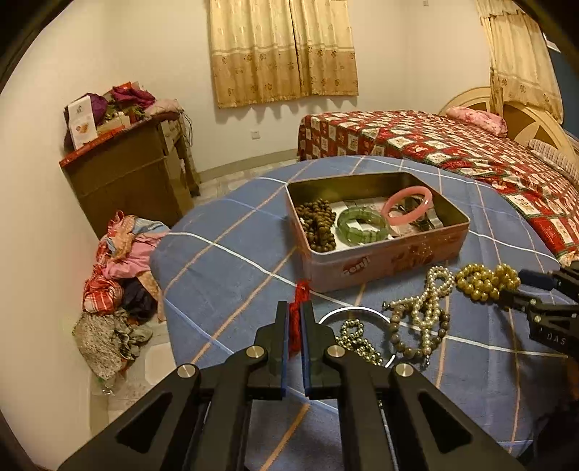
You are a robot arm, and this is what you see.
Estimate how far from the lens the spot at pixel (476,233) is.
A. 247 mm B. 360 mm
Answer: A. 247 mm
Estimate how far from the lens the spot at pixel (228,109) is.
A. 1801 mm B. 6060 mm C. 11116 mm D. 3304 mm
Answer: A. 1801 mm
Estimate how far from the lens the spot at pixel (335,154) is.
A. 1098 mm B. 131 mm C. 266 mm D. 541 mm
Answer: A. 1098 mm
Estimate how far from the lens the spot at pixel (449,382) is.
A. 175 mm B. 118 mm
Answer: B. 118 mm
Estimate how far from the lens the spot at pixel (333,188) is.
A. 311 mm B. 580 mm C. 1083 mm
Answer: A. 311 mm
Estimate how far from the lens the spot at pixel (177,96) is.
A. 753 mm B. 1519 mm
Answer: B. 1519 mm
